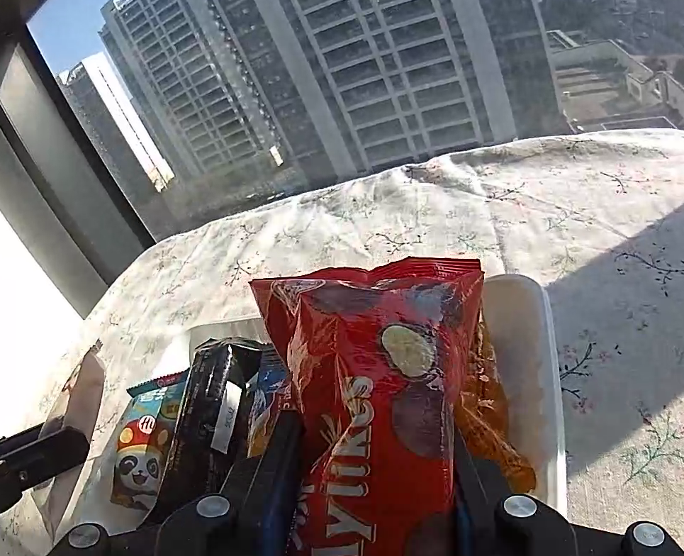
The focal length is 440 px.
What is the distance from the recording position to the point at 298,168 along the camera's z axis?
0.528 metres

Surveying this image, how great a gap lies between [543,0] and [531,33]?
0.038 m

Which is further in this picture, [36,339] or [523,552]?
[36,339]

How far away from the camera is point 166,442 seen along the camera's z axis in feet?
0.709

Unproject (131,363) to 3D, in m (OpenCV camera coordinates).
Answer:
(-0.190, 0.073, 0.358)

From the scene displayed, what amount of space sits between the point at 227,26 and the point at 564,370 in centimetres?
46.9

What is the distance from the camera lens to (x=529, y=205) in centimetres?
31.0

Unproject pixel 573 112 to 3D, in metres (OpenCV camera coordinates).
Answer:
(0.233, -0.175, 0.384)

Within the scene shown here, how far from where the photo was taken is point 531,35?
349 millimetres

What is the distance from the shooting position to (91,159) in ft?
1.897

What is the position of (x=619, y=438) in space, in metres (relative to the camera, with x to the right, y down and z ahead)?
(0.119, 0.067, 0.152)

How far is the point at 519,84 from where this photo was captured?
38.6 cm

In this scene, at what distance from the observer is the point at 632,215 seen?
0.835 ft

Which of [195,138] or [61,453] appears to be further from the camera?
[195,138]

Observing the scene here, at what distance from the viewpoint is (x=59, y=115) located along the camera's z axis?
524mm

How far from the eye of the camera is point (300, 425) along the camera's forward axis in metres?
0.102

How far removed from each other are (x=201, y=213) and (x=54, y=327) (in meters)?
0.284

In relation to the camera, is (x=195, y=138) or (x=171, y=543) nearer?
(x=171, y=543)

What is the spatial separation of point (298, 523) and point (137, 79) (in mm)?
583

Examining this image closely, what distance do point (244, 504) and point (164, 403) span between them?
0.185 metres

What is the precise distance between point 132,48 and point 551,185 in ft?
1.677

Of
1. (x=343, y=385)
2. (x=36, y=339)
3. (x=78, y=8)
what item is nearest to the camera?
(x=343, y=385)

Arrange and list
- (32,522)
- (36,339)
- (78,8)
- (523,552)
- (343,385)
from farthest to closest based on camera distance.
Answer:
(36,339)
(78,8)
(32,522)
(343,385)
(523,552)
